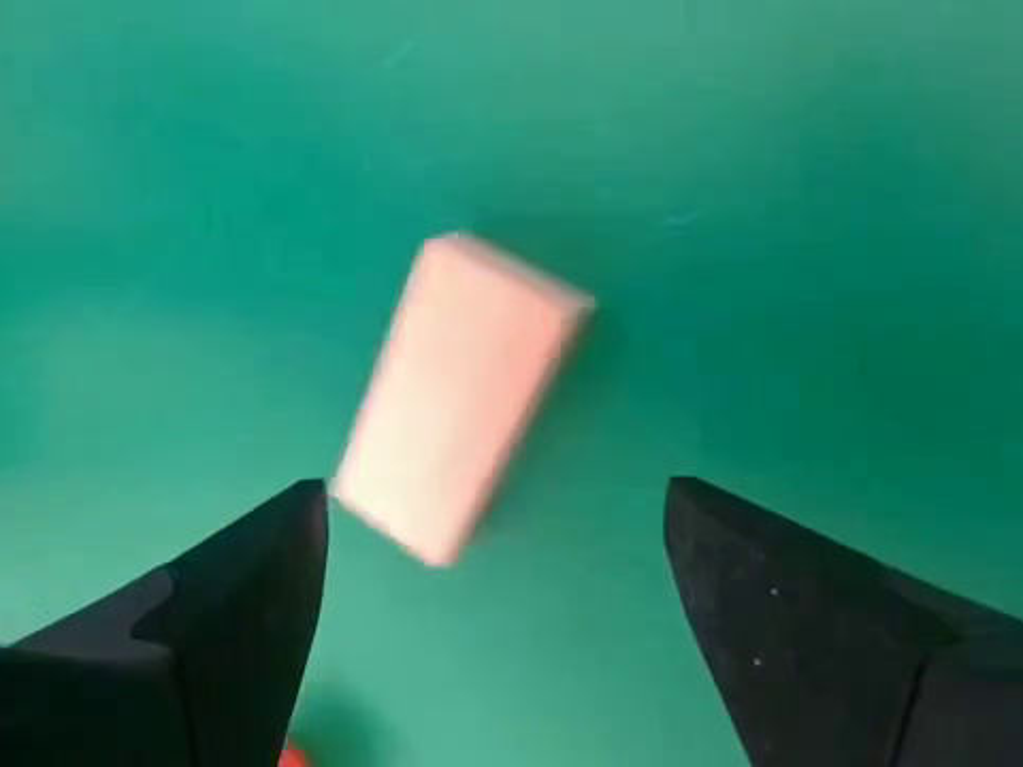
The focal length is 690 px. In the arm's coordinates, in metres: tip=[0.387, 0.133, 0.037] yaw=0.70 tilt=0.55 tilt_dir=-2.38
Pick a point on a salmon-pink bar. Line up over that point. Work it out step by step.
Salmon-pink bar: at (489, 316)
Going straight down, the gripper lands at: (588, 408)
Error right in the image ≈ -0.017 m
Error up in the image ≈ 0.022 m
Image right, in the arm's axes = (cos(yaw), sin(yaw)) = (cos(0.70), sin(0.70)) = (0.765, 0.644)
Image up, in the arm's axes = (-sin(yaw), cos(yaw)) = (-0.644, 0.765)
Move = error right × image right + error up × image up = -0.017 × (0.765, 0.644) + 0.022 × (-0.644, 0.765) = (-0.027, 0.006) m
Goal = tip + move = (0.387, 0.133) + (-0.027, 0.006) = (0.360, 0.139) m
Distance to move = √((-0.027)² + 0.006²) = 0.028 m
Lined up before the move (within 0.02 m)? 0.028 ≥ 0.02, so no
